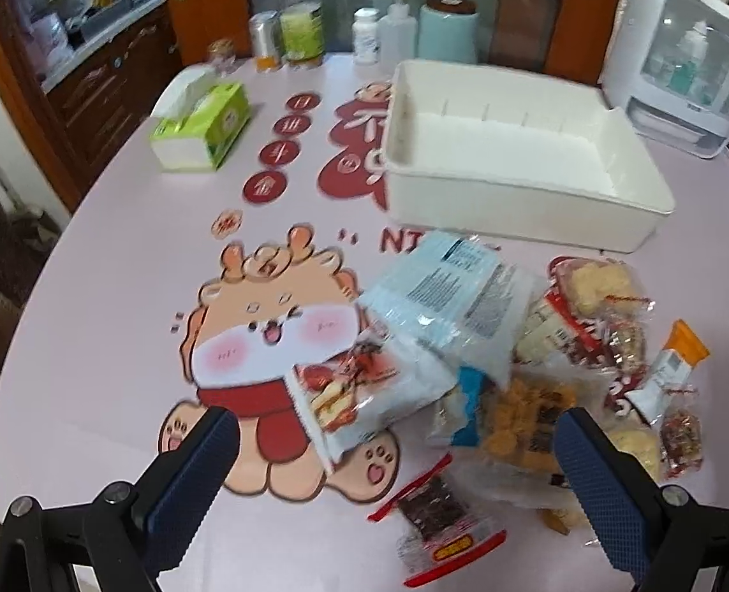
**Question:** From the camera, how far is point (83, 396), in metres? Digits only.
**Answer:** 0.315

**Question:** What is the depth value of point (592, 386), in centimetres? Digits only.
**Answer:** 26.3

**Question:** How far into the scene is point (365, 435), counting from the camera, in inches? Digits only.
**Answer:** 10.7

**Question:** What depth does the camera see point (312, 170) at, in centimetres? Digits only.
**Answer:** 46.4

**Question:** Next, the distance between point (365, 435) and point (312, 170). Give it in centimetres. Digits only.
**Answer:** 32.6

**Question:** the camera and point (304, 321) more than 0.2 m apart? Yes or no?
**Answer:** Yes.

